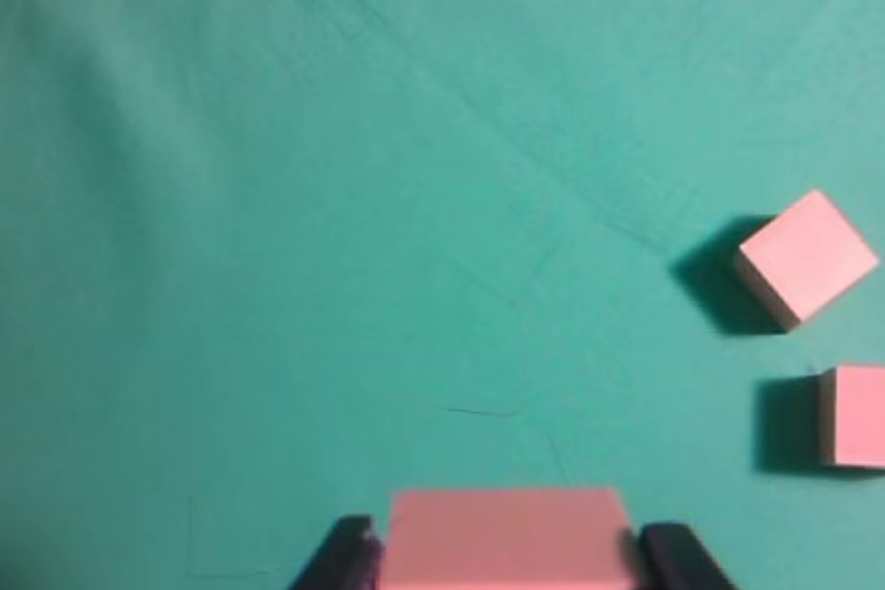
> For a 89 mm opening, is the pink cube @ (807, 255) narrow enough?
Yep.
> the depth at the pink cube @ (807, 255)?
303 mm.
